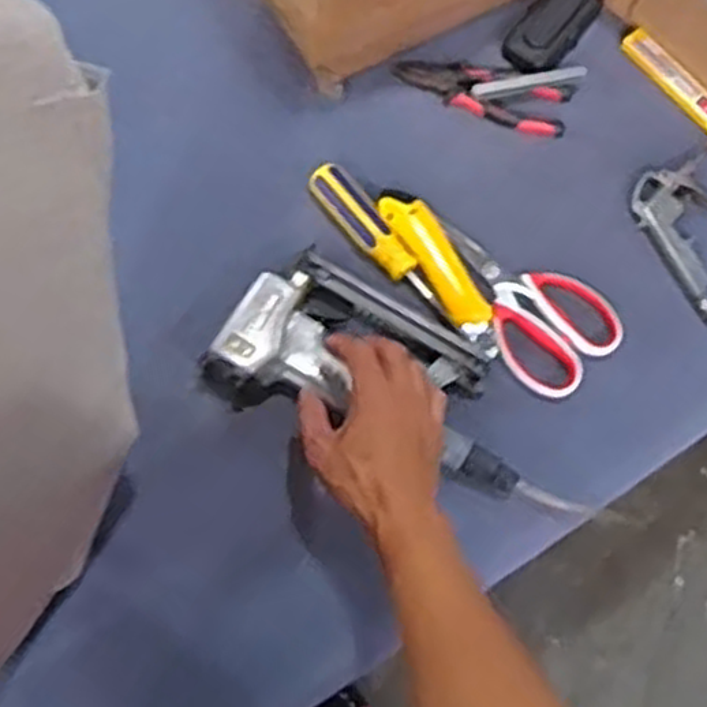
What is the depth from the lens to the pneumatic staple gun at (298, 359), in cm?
75.3
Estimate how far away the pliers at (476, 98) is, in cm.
85.5
